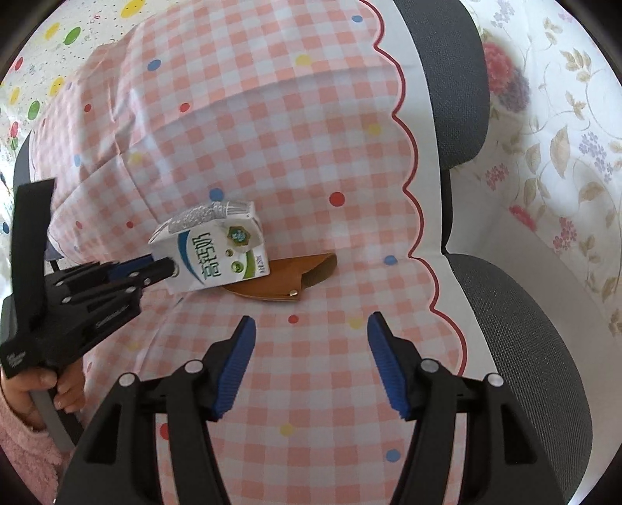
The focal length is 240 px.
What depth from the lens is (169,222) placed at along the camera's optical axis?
21.3 centimetres

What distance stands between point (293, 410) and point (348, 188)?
0.195 m

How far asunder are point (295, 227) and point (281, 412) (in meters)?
0.172

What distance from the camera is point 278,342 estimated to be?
0.192 metres

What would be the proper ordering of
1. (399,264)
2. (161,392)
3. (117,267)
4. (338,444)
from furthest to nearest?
1. (399,264)
2. (117,267)
3. (338,444)
4. (161,392)

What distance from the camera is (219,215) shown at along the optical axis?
201 mm

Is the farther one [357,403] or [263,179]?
[263,179]

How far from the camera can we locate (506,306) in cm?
16.2

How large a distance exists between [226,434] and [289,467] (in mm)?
51

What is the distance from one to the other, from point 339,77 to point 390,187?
115 mm

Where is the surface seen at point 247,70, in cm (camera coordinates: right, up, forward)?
(-5.5, 16.5, 15.2)

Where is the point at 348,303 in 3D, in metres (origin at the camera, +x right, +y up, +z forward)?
(0.035, -0.038, 0.213)

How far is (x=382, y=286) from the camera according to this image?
0.219 meters

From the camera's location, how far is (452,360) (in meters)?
0.147

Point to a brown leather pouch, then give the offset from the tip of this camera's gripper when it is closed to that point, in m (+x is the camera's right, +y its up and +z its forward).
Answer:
[288, 277], offset (-0.022, 0.022, 0.100)

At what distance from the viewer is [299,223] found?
24.0 centimetres

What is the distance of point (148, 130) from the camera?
0.163m

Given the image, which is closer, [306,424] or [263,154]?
[306,424]
